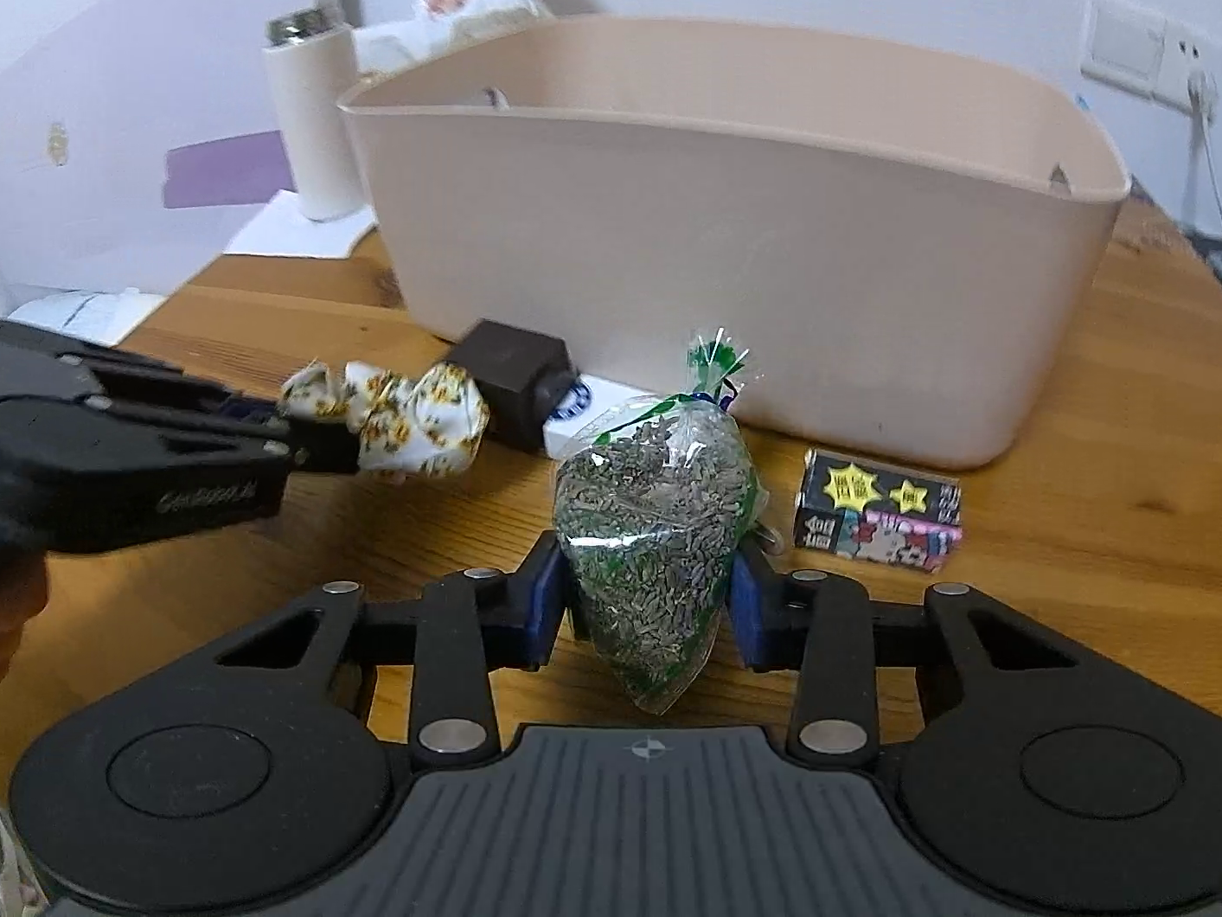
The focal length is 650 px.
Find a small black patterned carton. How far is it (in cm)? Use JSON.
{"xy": [880, 510], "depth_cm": 18.8}
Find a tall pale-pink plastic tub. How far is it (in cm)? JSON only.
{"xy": [738, 276], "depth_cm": 19.3}
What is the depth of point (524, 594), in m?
0.100
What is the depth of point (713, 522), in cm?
12.7
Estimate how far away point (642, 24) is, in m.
0.336
